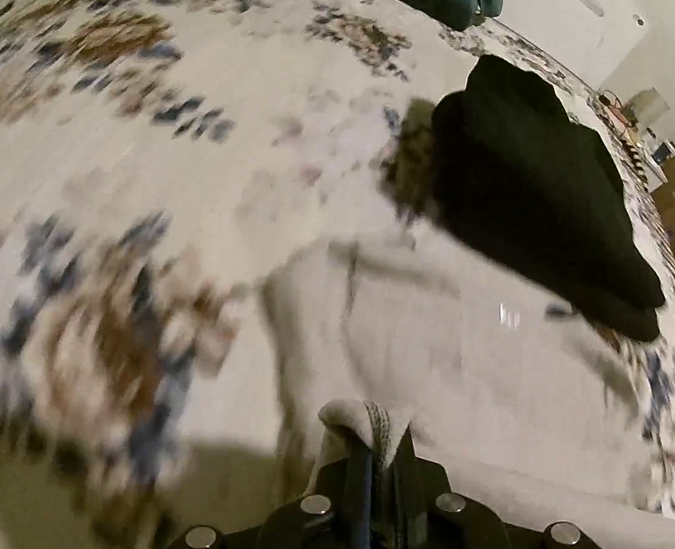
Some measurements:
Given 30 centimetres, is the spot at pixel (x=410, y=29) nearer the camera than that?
No
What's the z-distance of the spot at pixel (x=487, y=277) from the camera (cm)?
Roughly 29.2 centimetres
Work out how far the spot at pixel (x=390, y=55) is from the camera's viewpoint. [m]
Roughly 0.493 metres
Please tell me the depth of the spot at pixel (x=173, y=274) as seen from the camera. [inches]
Roughly 8.8 inches
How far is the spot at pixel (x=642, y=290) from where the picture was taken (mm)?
Roughly 308 millimetres
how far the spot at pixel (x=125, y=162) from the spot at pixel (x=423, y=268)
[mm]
Roughly 252 millimetres
